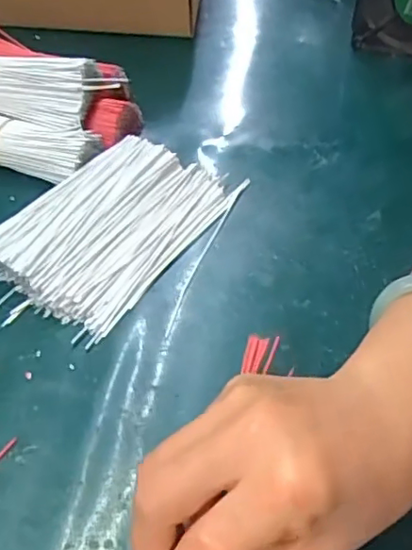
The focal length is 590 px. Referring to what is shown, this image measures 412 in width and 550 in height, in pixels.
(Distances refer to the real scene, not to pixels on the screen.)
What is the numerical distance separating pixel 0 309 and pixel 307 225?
8.13 inches

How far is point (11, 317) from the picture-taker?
353 millimetres

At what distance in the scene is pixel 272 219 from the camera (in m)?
0.411

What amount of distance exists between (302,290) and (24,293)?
17.0 cm

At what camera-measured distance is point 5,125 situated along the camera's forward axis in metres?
0.442

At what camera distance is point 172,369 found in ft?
1.081

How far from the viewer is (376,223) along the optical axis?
40.7cm

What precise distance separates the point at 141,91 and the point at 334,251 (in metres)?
0.306

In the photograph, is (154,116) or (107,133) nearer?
(107,133)

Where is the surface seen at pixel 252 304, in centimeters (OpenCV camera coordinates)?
(2.8, 1.8, 36.2)

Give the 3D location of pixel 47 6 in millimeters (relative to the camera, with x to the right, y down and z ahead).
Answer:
(-152, -258, 568)

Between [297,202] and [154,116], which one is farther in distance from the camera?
[154,116]

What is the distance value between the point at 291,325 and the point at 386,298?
0.066 m

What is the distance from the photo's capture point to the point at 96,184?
1.329 ft

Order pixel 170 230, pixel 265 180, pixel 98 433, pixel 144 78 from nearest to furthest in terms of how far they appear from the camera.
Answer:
1. pixel 98 433
2. pixel 170 230
3. pixel 265 180
4. pixel 144 78

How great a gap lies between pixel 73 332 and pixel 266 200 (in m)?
0.167

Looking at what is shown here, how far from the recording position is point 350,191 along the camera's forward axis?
43.1 centimetres

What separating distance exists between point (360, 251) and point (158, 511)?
231 mm

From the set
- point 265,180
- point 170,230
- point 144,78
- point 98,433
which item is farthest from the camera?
point 144,78

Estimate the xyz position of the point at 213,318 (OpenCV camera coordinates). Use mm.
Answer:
(5, 26, 353)

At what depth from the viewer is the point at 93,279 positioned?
361 mm

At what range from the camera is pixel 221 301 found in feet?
1.188
